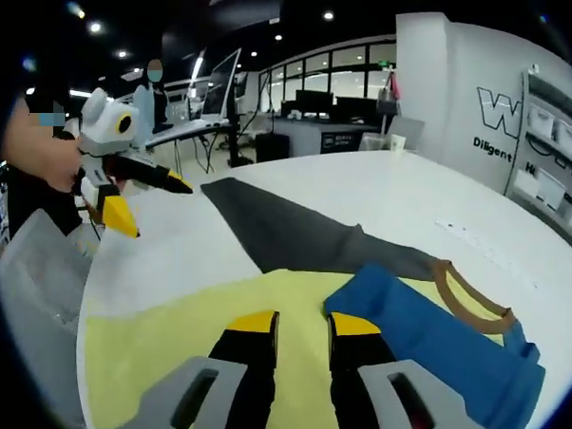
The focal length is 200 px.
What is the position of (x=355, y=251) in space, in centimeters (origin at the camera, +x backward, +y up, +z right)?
(-23.0, -4.5, 8.4)

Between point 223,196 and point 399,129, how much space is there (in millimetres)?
2264

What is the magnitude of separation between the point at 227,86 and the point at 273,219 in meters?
0.460

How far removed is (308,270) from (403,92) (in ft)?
8.687

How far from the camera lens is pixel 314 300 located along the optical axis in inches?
6.88

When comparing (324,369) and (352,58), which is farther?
(352,58)

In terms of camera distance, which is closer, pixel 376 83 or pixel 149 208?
pixel 149 208

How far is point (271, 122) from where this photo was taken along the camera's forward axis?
2840mm

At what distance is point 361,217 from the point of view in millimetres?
305

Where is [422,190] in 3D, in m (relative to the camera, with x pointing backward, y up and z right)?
(-0.415, 0.063, 0.335)

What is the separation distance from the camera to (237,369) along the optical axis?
5.3 cm

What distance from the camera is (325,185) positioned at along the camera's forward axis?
1.370 ft

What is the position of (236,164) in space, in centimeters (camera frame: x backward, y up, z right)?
(-80.9, 20.8, -20.9)

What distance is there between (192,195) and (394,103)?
252.9 cm

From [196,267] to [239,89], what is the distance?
302.2 cm

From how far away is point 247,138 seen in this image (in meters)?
4.020

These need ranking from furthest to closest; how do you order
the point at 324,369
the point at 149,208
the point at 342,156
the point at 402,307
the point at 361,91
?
the point at 361,91, the point at 342,156, the point at 149,208, the point at 402,307, the point at 324,369

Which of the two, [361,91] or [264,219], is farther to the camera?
[361,91]

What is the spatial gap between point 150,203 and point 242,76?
2783 mm

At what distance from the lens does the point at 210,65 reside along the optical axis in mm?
4504

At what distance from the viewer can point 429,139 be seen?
1.768 m

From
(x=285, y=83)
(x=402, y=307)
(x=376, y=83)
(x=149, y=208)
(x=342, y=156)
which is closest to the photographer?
(x=402, y=307)

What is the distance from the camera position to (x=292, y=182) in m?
0.435
